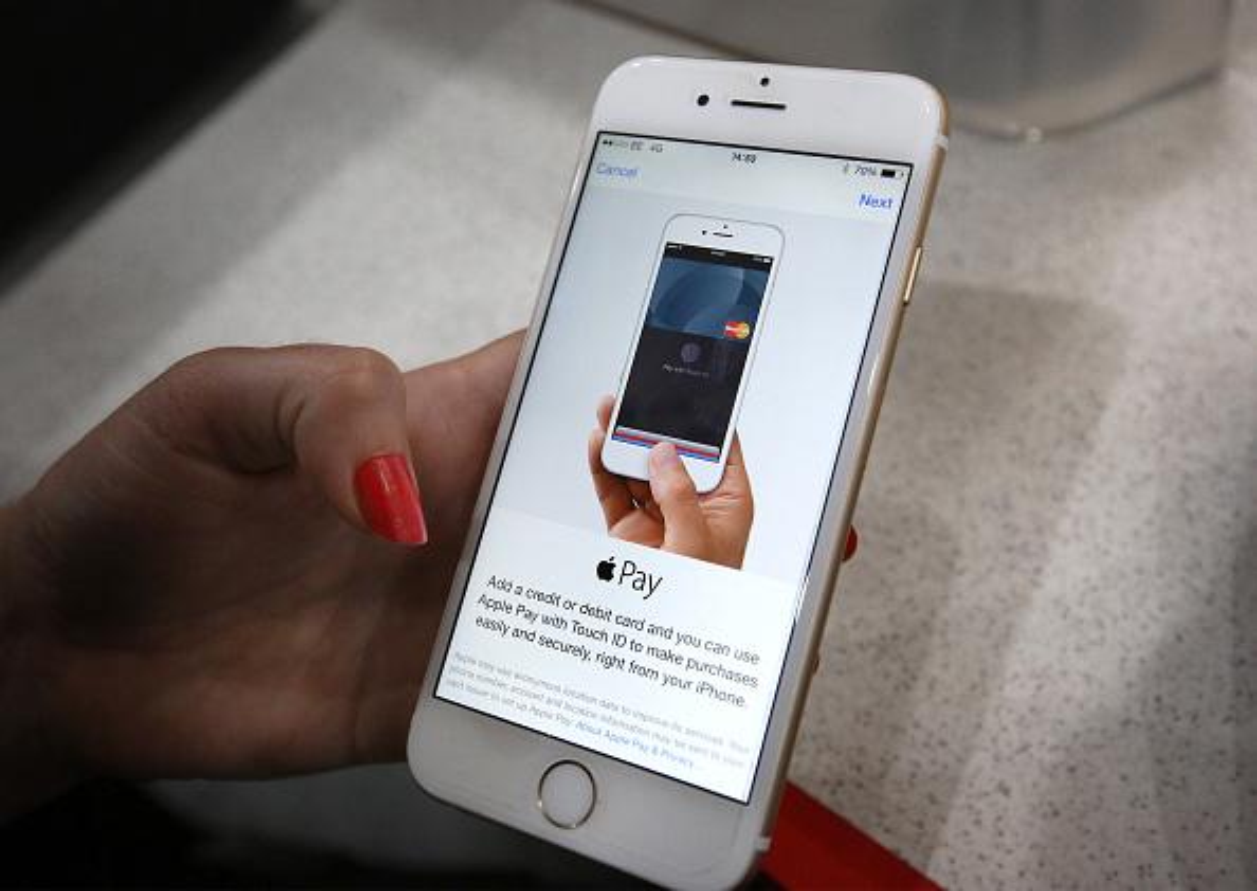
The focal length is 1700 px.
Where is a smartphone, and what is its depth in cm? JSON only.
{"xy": [758, 413], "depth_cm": 27.7}
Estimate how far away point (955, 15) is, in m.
0.353
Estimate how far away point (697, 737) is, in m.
0.268
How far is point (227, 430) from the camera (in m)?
0.283
